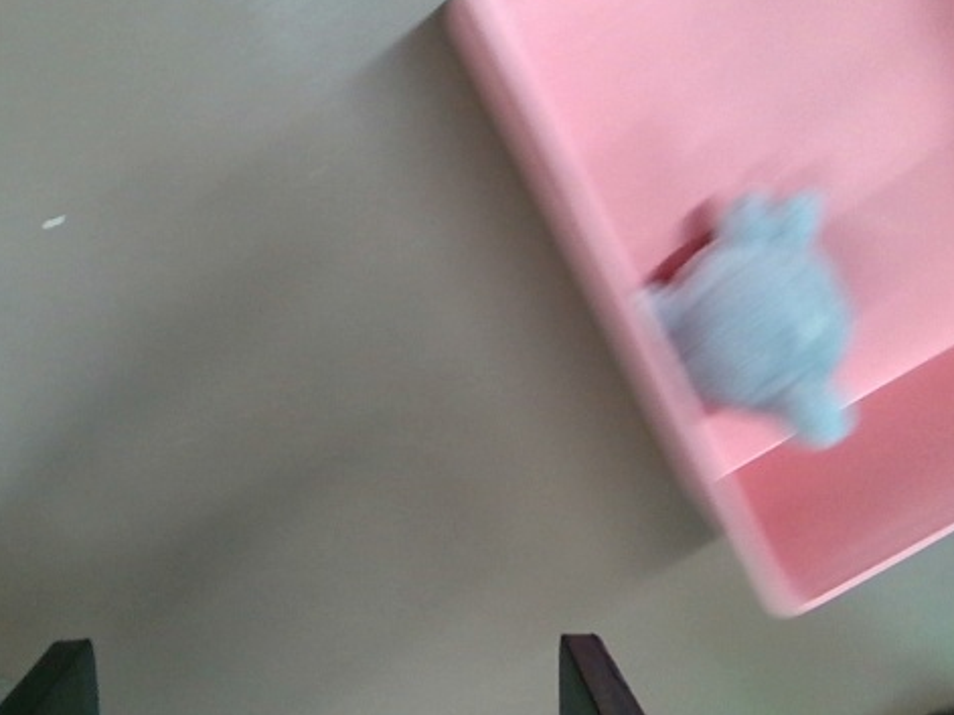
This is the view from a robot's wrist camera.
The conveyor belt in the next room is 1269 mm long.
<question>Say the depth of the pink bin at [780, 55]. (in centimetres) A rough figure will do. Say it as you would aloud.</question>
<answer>Thirty-seven centimetres</answer>
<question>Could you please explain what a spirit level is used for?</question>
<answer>A spirit level is used to check whether a surface is perfectly horizontal or vertical.</answer>
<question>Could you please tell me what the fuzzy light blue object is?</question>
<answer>A small plush toy.</answer>
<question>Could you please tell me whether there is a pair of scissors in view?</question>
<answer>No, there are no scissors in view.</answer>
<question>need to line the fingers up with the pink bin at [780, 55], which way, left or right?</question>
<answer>Right</answer>
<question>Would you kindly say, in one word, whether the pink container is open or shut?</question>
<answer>Open.</answer>
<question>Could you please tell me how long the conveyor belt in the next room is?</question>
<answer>It is 1269 mm long.</answer>
